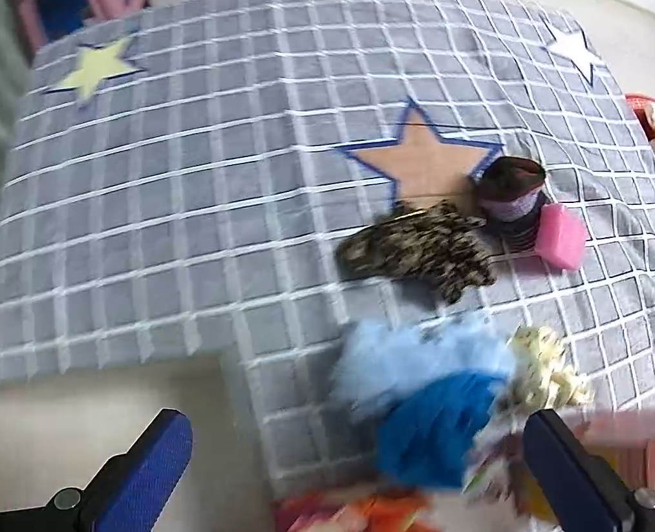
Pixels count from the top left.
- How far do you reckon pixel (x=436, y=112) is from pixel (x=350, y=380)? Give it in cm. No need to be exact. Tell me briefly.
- I'd say 27cm.
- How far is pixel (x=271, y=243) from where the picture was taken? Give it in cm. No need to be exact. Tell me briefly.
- About 31cm.
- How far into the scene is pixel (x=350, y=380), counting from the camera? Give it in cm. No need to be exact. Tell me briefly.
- It's 24cm away.
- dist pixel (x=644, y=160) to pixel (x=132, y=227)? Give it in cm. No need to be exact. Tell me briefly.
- roughly 58cm
